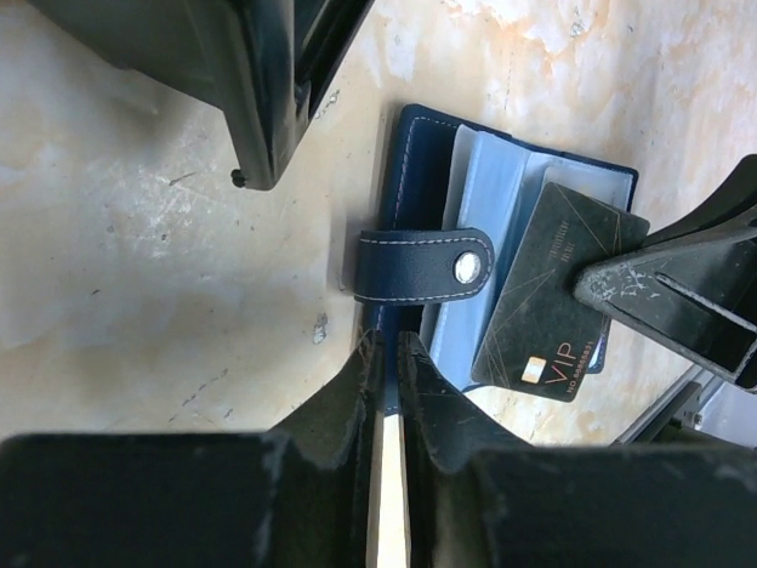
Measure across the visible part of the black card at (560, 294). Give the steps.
True size ≈ 8.5 cm
Edges: (521, 391), (598, 202)
Apparent size = √((598 - 521)² + (391 - 202)²) = 204 px
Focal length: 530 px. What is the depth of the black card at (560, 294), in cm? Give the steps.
Distance from the camera = focal length · true size / apparent size = 530 · 8.5 / 204 = 22.1 cm
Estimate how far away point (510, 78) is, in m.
0.198
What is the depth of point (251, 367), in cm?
14.3
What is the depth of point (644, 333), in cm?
21.8
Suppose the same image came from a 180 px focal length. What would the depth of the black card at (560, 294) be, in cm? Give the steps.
Distance from the camera = focal length · true size / apparent size = 180 · 8.5 / 204 = 7.5 cm
